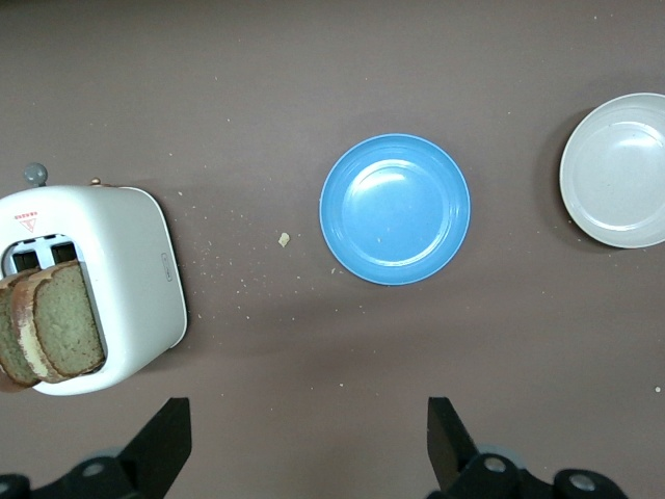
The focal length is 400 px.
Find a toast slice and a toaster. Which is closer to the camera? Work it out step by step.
Toast slice: at (52, 312), depth ≈ 36.9 cm
Toaster: at (109, 228), depth ≈ 42.6 cm
Depths: 36.9 < 42.6
Answer: toast slice
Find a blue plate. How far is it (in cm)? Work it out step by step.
Position in the image: (396, 203)
Endpoints: (320, 209), (470, 209)
Apparent size = 470 - 320 = 150 px
Physical size ≈ 19.8 cm
Distance = focal length × physical size / apparent size = 400 × 19.8 / 150 = 52.8 cm
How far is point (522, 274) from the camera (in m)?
0.559
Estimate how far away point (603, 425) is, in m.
0.580
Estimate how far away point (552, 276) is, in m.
0.558
